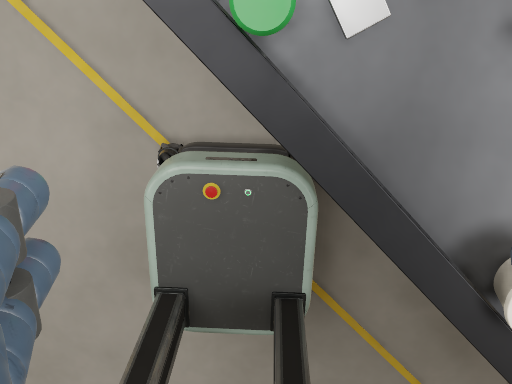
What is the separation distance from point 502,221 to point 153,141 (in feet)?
3.59

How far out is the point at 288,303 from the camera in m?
1.25

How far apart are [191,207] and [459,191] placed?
794mm

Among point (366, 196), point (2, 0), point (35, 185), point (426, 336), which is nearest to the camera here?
point (35, 185)

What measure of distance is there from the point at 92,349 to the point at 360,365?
3.510 feet

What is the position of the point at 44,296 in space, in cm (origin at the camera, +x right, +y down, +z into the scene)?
(-5.8, 2.9, 12.0)

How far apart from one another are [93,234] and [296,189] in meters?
0.80

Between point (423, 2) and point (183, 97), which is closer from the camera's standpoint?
point (423, 2)

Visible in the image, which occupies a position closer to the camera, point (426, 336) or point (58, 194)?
point (58, 194)

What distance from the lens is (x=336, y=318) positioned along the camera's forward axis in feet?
5.36

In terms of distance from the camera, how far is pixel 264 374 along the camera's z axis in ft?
5.76

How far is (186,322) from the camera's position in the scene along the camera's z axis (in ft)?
4.37

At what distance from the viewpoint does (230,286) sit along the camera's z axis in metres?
1.28

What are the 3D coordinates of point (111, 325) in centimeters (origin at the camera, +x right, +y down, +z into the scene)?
(-56.3, 52.0, 169.7)

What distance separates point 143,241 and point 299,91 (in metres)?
1.19

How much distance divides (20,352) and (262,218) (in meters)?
1.10

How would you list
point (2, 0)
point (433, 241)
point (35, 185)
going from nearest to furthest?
point (35, 185) < point (433, 241) < point (2, 0)

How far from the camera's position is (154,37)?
1279 millimetres

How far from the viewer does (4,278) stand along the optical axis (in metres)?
0.09

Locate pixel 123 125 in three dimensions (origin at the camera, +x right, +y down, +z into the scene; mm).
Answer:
(-422, -212, 1386)

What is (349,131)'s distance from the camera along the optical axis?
497 mm

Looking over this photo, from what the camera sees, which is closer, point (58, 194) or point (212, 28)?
point (212, 28)

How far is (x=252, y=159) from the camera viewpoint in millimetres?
1179
